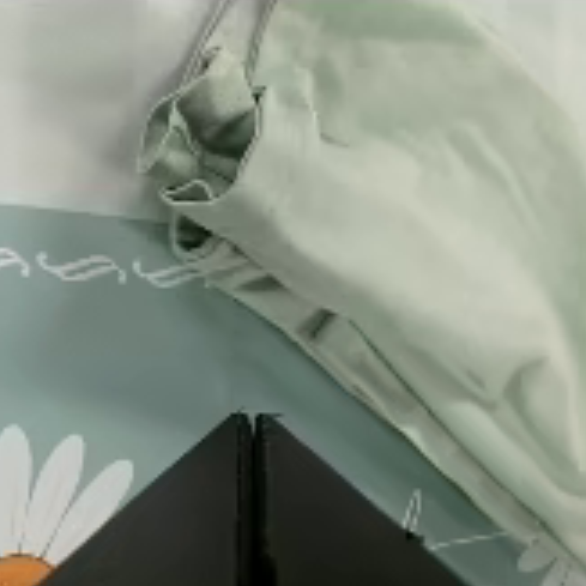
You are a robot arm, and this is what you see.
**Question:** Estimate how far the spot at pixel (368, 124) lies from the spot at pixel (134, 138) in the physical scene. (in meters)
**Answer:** About 0.106 m.

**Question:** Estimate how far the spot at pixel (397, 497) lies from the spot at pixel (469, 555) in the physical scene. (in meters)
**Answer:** About 0.055 m.

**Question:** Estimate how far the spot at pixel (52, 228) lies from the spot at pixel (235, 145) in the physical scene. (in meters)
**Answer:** About 0.071 m.

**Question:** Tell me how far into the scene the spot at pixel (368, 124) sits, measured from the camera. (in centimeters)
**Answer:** 35.8 cm, roughly.

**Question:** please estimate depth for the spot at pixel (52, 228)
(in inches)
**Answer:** It's roughly 11.0 in from the lens.

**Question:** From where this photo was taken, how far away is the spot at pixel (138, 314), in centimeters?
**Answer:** It's 29.8 cm away.

